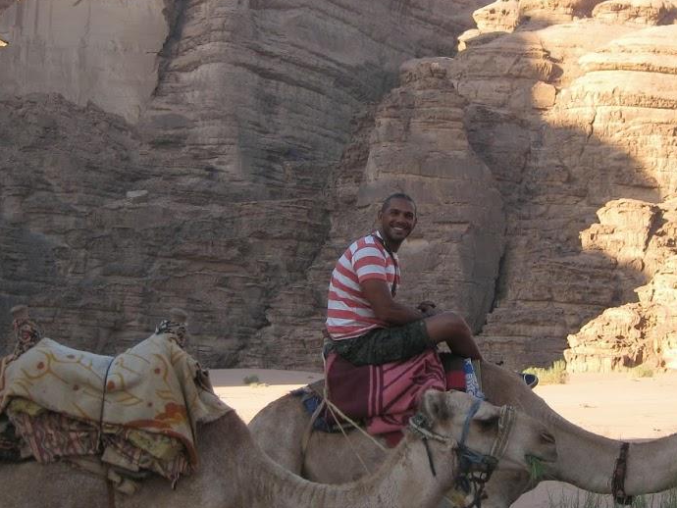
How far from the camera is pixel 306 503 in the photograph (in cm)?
601

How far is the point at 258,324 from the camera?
158 ft

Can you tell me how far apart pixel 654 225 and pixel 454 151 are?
6.99m

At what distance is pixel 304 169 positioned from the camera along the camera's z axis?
59670mm

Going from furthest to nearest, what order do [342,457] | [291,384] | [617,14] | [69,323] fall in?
[617,14] → [69,323] → [291,384] → [342,457]

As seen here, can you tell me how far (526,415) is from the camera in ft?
19.2

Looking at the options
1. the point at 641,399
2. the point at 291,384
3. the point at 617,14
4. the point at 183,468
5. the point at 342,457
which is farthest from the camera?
the point at 617,14

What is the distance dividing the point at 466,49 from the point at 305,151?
7.85 m

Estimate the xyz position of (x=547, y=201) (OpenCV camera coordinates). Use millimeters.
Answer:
(6774, -1698, 48982)

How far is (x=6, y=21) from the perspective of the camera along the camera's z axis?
6759cm

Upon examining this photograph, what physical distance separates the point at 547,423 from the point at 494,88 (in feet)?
160

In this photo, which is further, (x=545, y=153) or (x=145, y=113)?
(x=145, y=113)

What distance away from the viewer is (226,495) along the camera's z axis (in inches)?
237

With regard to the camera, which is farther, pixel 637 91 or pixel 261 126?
pixel 261 126

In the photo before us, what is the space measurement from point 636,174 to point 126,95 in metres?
25.0

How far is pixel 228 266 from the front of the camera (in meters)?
50.1

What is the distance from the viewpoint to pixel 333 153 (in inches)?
2514

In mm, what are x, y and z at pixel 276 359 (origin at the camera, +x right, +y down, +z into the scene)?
(-1833, 3113, 45000)

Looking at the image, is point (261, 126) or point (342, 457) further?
point (261, 126)

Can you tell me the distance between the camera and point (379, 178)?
48.2 m

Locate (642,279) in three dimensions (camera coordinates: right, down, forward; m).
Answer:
(8.55, 0.73, 42.58)

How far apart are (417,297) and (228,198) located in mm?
13801

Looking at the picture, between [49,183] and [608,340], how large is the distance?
2816 cm
